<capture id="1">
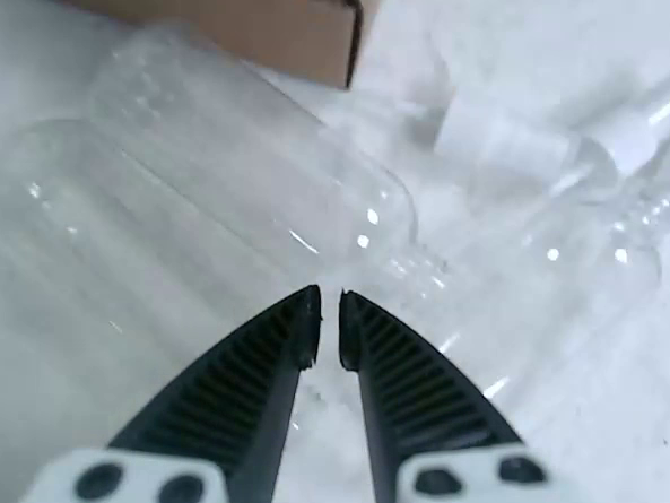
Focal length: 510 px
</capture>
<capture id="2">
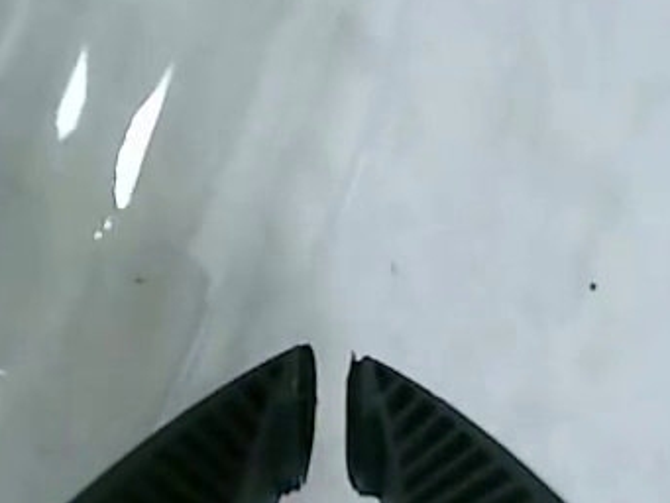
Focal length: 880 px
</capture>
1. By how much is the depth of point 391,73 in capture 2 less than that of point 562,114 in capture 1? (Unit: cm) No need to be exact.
5 cm
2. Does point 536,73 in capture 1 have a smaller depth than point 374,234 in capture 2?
no
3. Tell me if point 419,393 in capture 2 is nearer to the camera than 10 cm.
no
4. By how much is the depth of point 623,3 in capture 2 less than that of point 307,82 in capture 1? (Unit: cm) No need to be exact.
5 cm
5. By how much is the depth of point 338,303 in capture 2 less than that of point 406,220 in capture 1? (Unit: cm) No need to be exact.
4 cm
